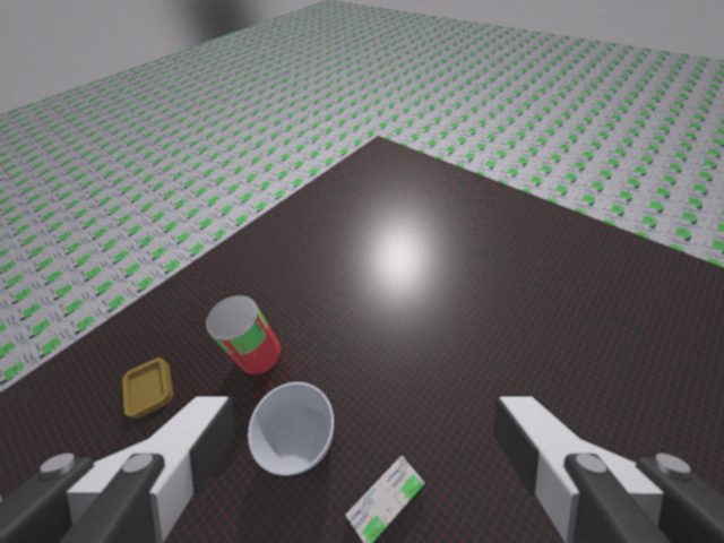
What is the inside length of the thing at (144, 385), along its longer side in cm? Approximately 6 centimeters
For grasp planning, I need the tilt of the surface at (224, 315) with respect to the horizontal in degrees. Approximately 0°
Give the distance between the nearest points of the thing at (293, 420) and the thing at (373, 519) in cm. Approximately 6 centimeters
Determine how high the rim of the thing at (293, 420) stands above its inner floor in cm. Approximately 6 centimeters
